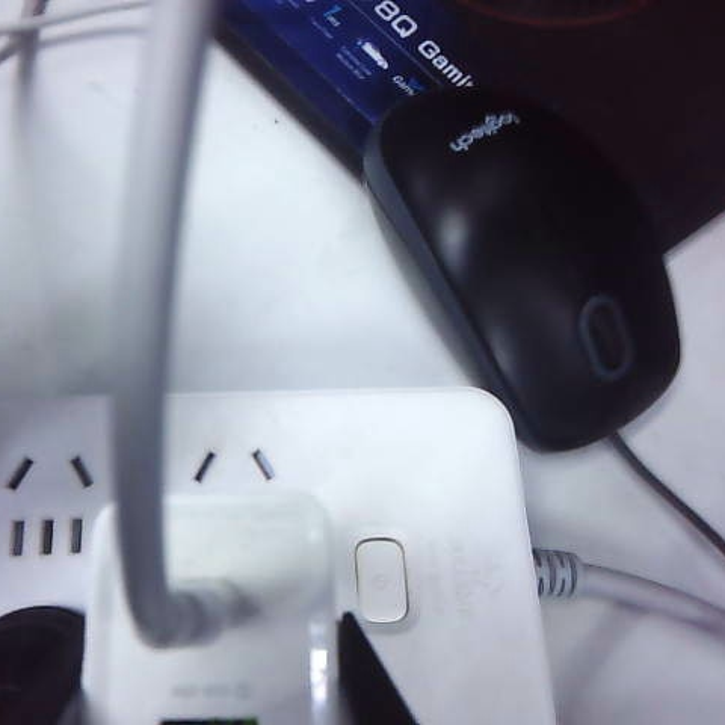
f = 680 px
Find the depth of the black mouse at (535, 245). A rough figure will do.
7 inches
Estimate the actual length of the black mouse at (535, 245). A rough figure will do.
4 inches
